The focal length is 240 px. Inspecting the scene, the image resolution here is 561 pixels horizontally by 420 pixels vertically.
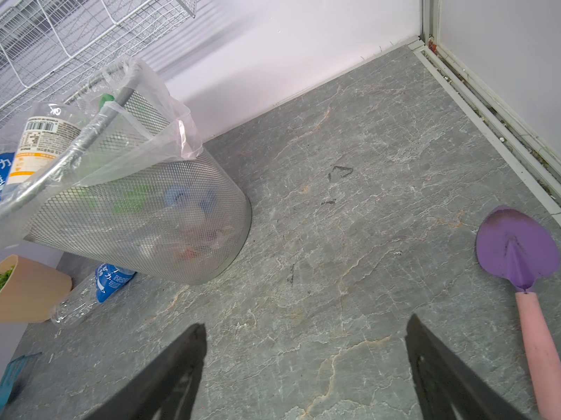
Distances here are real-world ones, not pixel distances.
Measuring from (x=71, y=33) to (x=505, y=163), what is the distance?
86.3 centimetres

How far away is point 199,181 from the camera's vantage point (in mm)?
367

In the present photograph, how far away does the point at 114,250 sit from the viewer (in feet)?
1.100

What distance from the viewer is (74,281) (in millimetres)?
692

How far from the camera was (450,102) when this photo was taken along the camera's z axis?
394 millimetres

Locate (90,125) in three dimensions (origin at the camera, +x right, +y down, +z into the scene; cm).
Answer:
(-18.2, -7.7, 24.9)

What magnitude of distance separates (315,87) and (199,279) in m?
0.514

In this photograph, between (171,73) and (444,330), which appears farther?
(171,73)

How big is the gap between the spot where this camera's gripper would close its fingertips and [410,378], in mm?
247

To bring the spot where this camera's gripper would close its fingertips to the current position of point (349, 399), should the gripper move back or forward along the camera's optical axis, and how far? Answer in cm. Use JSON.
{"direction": "forward", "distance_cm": 17.9}

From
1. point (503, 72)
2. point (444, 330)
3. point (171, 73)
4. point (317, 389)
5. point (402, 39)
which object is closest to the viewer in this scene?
point (444, 330)

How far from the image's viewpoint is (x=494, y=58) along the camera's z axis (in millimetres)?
377

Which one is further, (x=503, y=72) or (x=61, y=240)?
(x=503, y=72)

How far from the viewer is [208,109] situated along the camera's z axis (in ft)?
2.325

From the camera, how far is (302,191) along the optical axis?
18.16 inches

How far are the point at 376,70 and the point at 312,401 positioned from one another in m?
0.614

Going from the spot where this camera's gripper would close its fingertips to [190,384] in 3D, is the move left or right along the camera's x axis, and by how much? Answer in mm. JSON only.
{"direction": "left", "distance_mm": 41}

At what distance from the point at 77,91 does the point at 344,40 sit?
0.559m

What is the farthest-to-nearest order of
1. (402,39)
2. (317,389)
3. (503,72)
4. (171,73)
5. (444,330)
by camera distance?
(171,73) > (402,39) > (503,72) > (317,389) > (444,330)

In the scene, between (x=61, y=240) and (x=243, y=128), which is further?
(x=243, y=128)

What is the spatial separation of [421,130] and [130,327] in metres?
0.657

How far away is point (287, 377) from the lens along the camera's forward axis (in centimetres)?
32.0

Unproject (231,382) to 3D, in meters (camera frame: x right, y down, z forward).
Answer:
(-0.067, 0.230, 0.354)

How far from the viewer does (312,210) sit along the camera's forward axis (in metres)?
0.428

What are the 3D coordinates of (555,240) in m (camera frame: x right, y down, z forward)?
(0.320, 0.034, 0.241)

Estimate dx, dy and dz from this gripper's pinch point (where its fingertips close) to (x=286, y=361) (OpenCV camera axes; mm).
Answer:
(1, 146, 234)

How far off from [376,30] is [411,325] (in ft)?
2.235
